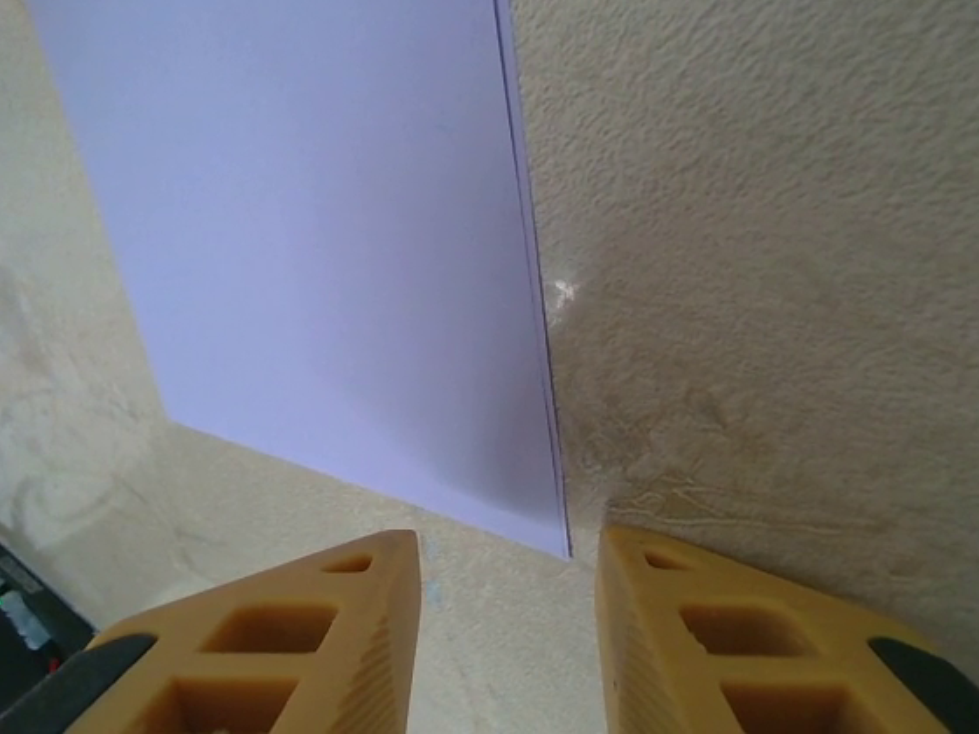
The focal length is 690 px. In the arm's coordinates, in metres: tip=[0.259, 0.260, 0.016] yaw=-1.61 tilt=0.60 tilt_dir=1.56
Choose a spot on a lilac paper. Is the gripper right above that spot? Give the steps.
Lilac paper: pixel (291, 105)
Going straight down, the gripper lands at: (539, 526)
Offset right in the image ≈ -0.039 m
Offset up in the image ≈ 0.056 m
Image right, in the arm's axes = (cos(yaw), sin(yaw)) = (cos(-1.61), sin(-1.61)) = (-0.039, -0.999)
Image up, in the arm's axes = (-sin(yaw), cos(yaw)) = (0.999, -0.039)
Move = offset right × image right + offset up × image up = -0.039 × (-0.039, -0.999) + 0.056 × (0.999, -0.039) = (0.057, 0.037) m
Target = tip + move = (0.259, 0.260) + (0.057, 0.037) = (0.316, 0.297) m
Distance to move = √(0.057² + 0.037²) = 0.068 m
Lined up (within 0.02 m)? 0.068 ≥ 0.02, so no
